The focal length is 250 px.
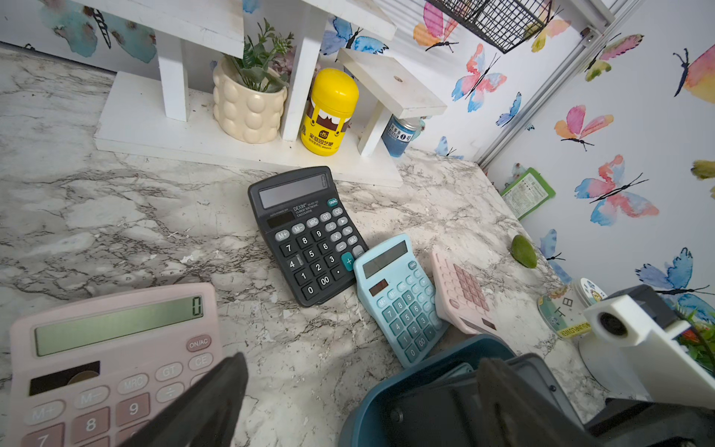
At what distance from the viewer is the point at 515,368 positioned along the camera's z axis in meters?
0.186

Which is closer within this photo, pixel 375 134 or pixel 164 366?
pixel 164 366

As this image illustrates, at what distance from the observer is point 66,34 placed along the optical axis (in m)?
0.355

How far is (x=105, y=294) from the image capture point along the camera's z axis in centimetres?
23.0

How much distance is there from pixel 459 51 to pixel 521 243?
1.388 ft

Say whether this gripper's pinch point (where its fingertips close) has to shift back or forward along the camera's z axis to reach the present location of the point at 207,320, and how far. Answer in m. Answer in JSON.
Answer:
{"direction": "forward", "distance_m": 0.132}

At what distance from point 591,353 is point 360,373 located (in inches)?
17.76

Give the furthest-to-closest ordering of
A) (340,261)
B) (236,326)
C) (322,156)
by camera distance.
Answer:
(322,156), (340,261), (236,326)

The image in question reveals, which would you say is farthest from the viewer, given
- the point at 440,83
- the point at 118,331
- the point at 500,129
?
the point at 500,129

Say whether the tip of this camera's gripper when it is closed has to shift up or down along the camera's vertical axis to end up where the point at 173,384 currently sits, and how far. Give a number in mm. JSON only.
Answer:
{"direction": "down", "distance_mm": 67}

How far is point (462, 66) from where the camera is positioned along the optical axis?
0.576 m

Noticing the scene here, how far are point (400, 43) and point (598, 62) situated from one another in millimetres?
523

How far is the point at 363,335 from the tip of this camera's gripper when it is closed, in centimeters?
23.0

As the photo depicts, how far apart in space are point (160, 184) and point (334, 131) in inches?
9.92

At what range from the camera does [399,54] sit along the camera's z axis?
513 millimetres

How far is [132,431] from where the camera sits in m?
0.179

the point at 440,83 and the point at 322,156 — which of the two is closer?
the point at 322,156

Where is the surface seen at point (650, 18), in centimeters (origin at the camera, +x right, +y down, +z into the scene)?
(62.8, -42.6, 54.4)

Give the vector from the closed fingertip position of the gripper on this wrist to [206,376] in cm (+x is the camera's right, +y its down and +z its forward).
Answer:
(-5.1, -0.5, -1.3)

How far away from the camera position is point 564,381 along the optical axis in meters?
0.416

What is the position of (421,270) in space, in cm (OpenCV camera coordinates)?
(9.3, 6.1, 38.6)

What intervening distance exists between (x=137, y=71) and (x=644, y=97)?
3.270 ft

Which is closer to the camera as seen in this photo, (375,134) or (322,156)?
(322,156)

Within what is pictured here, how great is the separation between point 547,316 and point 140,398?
60.8 cm

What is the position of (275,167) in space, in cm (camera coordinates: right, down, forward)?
(-13.6, -9.0, 40.0)

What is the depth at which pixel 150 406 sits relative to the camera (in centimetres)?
18.9

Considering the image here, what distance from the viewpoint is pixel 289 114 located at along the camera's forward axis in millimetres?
405
